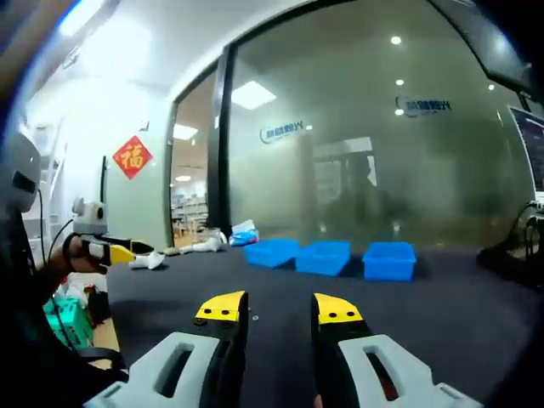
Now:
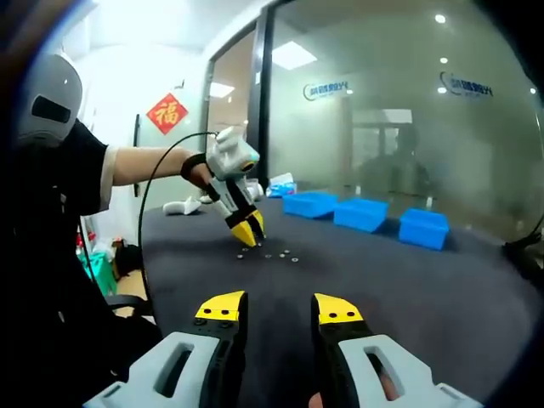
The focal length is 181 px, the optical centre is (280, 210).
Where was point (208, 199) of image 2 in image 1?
[172, 250]
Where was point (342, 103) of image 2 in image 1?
[301, 141]
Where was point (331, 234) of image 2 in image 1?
[295, 283]
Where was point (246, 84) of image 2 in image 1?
[206, 127]
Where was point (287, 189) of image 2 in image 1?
[250, 236]
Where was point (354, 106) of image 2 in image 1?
[314, 141]
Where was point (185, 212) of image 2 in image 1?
[150, 266]
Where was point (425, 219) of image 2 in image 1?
[391, 252]
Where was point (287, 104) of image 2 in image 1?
[246, 147]
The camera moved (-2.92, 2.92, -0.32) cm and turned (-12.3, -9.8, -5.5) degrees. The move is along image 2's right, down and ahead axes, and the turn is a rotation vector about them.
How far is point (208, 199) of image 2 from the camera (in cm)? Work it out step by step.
Match in image 1: (172, 250)
Lens distortion: too large to triangulate
Depth ≈ 71.0 cm
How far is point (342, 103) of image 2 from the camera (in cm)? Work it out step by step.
Match in image 1: (301, 141)
Lens distortion: too large to triangulate
Depth ≈ 63.2 cm
